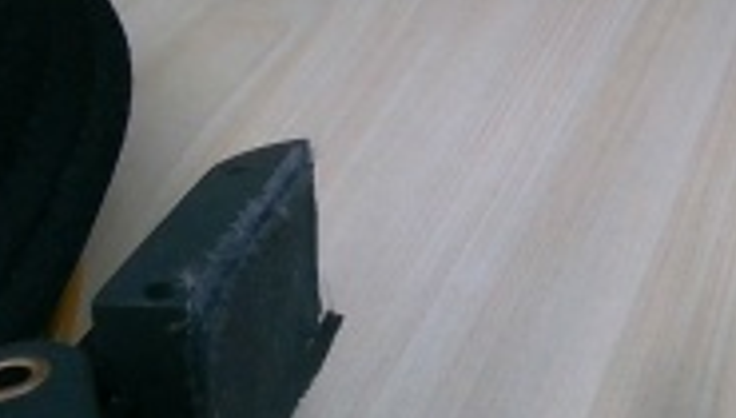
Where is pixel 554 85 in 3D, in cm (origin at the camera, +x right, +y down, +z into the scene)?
(5.1, -3.3, 22.8)

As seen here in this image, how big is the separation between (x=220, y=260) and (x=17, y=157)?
0.398 ft

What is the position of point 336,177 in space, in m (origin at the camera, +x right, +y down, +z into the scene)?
(-0.007, -0.008, 0.222)

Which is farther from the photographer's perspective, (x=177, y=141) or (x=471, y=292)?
(x=177, y=141)

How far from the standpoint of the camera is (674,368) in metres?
0.17

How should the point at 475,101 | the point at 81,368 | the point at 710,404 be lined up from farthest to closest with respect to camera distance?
the point at 475,101
the point at 710,404
the point at 81,368

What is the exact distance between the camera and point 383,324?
0.19 metres

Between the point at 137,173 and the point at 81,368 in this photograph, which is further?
the point at 137,173

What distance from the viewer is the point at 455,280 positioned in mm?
197

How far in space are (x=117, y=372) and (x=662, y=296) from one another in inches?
5.45

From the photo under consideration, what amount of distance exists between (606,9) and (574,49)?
0.064 ft

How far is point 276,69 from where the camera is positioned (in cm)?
25.0

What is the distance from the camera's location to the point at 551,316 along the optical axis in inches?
7.34

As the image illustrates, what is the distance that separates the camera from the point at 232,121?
0.24 meters

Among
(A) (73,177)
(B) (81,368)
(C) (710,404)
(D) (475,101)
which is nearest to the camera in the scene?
(B) (81,368)

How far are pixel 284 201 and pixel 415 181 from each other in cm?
12.8

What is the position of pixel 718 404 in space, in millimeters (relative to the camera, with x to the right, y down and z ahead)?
(70, 39, 167)

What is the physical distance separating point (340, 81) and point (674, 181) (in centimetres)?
9.6

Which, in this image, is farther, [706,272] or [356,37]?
[356,37]

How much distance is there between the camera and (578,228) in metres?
0.20

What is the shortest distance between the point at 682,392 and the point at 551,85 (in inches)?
3.64

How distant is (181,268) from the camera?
0.252ft

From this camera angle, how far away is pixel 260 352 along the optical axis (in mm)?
85
